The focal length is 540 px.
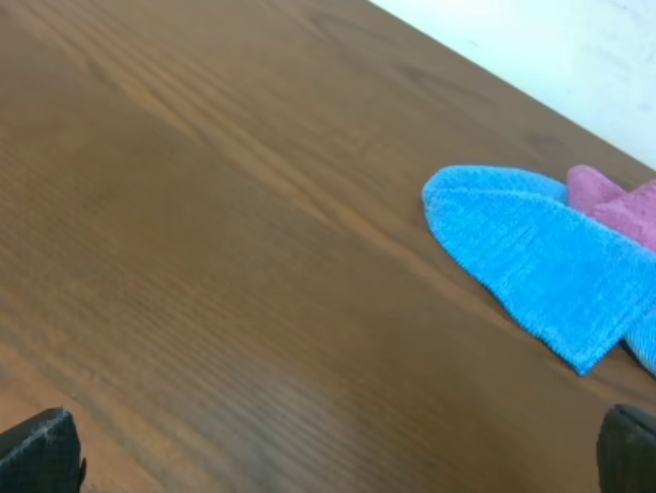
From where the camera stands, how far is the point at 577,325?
1.081 ft

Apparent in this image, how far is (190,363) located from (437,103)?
0.340 meters

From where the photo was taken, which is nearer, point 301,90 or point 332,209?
point 332,209

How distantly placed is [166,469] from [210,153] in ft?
0.631

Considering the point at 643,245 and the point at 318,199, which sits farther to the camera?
the point at 643,245

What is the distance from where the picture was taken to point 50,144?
294mm

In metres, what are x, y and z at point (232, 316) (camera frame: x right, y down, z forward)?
(-0.047, 0.034, 0.262)

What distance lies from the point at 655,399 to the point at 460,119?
0.882ft

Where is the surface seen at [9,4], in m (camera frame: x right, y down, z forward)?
(-0.215, -0.163, 0.361)

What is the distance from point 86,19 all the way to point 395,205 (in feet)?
0.838

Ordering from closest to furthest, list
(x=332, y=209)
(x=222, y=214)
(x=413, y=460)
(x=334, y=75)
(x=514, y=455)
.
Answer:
(x=413, y=460) < (x=514, y=455) < (x=222, y=214) < (x=332, y=209) < (x=334, y=75)

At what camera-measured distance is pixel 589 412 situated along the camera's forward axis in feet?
0.991

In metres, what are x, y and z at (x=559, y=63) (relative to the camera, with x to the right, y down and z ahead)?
(0.239, -0.189, 0.553)

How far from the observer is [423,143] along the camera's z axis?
1.404 ft

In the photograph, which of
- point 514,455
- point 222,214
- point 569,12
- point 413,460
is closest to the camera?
point 413,460

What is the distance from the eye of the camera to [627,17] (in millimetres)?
507

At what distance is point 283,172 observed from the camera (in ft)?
1.135

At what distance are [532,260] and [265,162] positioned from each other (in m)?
0.184

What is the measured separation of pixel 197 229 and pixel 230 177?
4.8 centimetres

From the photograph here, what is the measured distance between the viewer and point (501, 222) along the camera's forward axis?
355mm

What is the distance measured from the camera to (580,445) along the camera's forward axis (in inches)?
11.18

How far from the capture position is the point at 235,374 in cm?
24.3

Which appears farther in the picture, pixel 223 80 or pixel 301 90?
pixel 301 90
